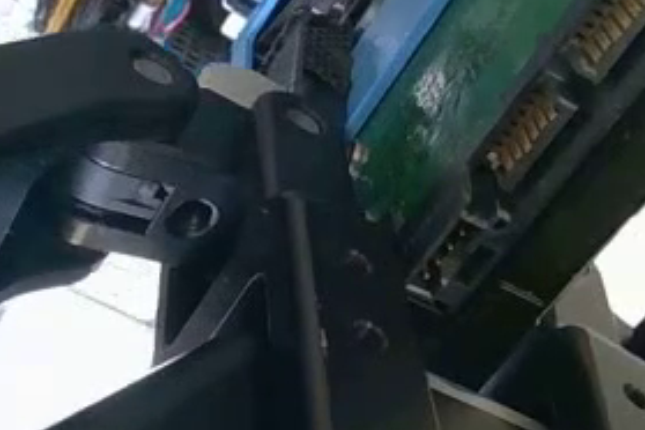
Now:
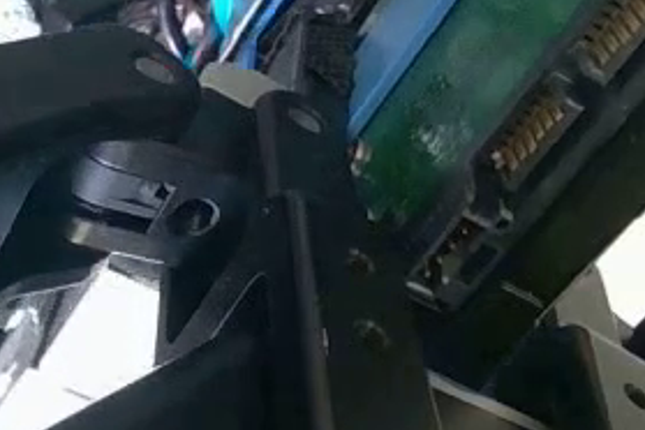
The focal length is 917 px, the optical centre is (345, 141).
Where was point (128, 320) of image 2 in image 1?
hidden
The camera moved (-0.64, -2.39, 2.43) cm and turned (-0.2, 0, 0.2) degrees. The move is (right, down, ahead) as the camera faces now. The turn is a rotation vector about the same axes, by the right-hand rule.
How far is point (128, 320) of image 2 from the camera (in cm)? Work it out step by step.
Match in image 1: hidden, so can't triangulate
Depth by eye ≈ 23.8 cm
